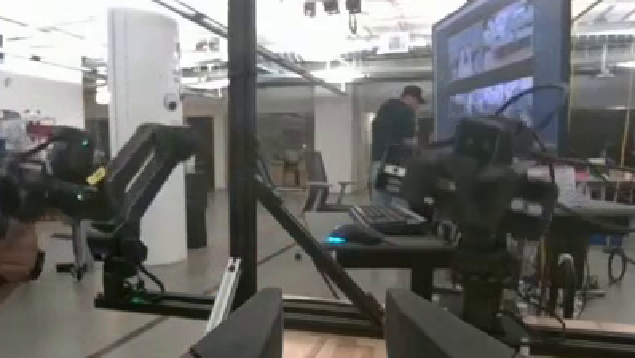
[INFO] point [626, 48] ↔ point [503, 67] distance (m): 4.36
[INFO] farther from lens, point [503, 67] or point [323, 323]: point [503, 67]
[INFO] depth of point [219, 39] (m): 5.34
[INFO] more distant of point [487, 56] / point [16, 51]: point [16, 51]
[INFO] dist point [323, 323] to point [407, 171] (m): 0.34
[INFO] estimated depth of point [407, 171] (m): 0.56
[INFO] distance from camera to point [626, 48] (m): 4.80
